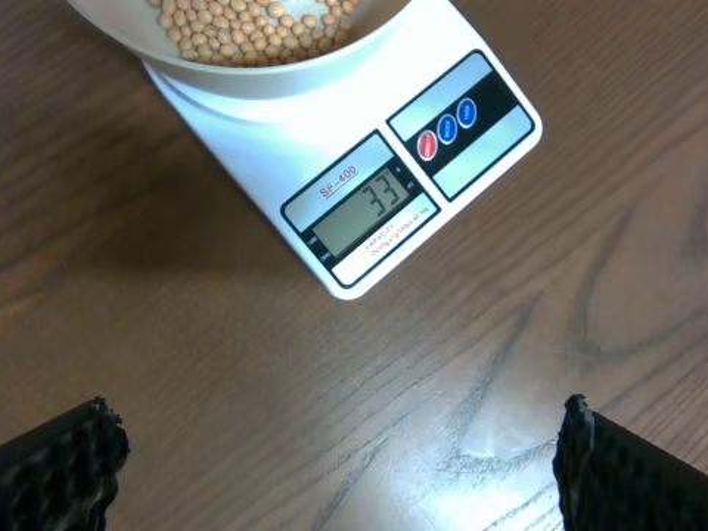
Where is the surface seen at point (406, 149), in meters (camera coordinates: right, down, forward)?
(0.028, -0.062, 0.256)

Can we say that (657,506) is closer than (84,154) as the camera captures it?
Yes

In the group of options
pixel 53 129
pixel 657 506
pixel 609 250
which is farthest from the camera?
pixel 609 250

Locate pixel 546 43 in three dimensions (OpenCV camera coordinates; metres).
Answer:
(0.116, -0.134, 0.289)

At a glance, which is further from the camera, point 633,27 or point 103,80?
point 633,27

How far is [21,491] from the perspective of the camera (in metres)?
0.070

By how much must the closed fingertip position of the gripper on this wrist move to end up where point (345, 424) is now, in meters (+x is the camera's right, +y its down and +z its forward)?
(-0.002, 0.052, 0.163)

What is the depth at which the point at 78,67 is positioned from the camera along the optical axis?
0.263 m

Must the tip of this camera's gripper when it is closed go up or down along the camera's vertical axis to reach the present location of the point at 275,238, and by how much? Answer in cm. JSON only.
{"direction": "up", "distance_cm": 4.9}

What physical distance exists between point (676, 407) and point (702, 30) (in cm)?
23.2

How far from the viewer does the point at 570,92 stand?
0.288m

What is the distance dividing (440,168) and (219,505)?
0.213m

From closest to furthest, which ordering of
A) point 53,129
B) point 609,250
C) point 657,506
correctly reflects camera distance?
1. point 657,506
2. point 53,129
3. point 609,250

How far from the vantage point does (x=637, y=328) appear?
278 mm

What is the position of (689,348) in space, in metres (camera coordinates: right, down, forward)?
(0.195, 0.048, 0.280)

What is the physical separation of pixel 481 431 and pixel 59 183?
26.7cm

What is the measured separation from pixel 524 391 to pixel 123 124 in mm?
268

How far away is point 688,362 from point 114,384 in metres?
0.321

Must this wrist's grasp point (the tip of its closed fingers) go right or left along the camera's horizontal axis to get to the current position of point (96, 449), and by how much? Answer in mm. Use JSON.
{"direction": "left", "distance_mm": 46}

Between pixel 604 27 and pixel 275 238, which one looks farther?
pixel 604 27

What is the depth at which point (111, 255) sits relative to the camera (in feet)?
0.837

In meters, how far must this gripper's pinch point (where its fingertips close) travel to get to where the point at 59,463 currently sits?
0.049

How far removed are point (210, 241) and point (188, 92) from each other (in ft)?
0.253

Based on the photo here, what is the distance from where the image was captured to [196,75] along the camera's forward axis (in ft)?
0.566

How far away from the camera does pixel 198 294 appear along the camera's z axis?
0.257m

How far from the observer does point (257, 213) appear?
0.867 ft

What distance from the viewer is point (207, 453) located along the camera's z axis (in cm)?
25.0
